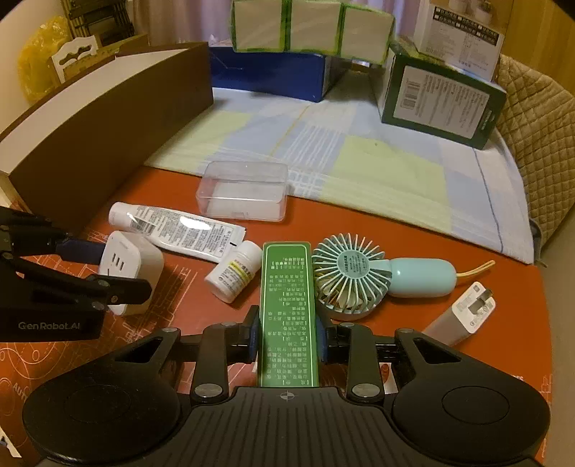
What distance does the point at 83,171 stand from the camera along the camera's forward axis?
0.218 metres

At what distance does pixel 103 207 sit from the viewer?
0.870 feet

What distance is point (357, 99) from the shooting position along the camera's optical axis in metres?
0.425

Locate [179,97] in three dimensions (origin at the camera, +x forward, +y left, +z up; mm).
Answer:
(320, 155, 216)

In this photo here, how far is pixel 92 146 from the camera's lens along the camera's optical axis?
0.713ft

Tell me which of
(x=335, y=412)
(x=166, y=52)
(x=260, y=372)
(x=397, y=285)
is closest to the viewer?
(x=335, y=412)

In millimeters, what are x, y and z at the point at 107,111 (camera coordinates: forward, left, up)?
(217, 196, 149)

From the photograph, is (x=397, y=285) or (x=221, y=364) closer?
(x=221, y=364)

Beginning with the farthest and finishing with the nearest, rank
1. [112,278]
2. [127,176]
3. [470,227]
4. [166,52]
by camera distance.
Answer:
[166,52]
[127,176]
[470,227]
[112,278]

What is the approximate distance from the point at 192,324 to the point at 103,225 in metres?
0.165

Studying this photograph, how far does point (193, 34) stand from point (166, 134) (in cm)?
148.5

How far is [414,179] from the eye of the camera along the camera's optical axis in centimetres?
29.9

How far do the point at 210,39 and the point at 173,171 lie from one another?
1.507 m

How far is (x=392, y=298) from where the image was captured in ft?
0.689

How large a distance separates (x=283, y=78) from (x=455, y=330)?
0.437m

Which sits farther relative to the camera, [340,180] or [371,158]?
[371,158]

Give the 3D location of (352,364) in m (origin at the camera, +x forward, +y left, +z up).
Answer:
(0.070, -0.019, -0.033)

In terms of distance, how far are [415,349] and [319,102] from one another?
433 millimetres

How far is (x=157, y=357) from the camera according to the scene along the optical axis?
68 millimetres

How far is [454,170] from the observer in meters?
0.317

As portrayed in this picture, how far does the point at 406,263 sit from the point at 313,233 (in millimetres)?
91

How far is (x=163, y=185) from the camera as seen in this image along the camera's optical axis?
287mm

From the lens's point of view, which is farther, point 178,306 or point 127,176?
point 127,176
